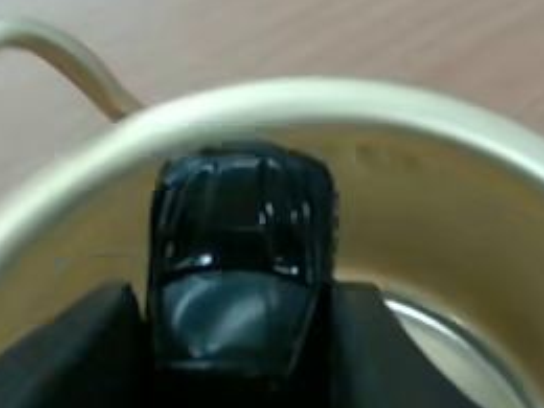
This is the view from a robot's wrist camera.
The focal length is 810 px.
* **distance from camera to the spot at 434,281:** 20.4 centimetres
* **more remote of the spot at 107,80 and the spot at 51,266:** The spot at 107,80
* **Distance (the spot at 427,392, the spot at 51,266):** 9.4 centimetres
